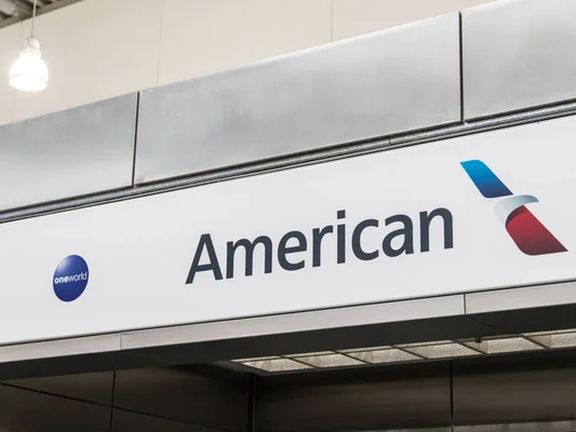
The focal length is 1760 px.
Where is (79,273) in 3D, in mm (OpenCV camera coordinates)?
(-798, 221, 6725)

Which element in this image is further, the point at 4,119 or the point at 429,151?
the point at 4,119

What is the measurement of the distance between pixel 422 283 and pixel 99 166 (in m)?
2.20

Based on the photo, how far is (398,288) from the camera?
5423mm

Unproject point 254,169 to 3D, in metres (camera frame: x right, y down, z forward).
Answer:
(-0.12, -0.17, 6.36)

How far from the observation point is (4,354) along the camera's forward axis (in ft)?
22.7

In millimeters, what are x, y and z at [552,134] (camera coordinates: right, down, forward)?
(796, -245, 5274)

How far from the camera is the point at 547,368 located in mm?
10489

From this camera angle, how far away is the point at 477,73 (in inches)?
226

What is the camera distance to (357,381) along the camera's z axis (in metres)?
11.7

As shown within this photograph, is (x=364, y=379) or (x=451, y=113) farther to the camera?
(x=364, y=379)

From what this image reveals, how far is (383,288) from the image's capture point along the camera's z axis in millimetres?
5478

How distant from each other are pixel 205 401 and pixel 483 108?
6731 mm

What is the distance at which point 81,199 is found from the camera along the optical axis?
7.15 metres

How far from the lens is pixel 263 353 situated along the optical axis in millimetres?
6365

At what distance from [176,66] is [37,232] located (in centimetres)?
380

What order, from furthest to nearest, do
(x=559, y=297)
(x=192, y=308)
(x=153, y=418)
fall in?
(x=153, y=418) → (x=192, y=308) → (x=559, y=297)

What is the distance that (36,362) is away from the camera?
6858 mm

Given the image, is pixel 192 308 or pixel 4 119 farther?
pixel 4 119

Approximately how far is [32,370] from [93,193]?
78 cm

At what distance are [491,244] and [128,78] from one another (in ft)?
20.4

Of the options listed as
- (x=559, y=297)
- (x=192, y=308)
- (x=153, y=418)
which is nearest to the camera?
(x=559, y=297)

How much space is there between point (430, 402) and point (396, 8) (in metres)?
2.81
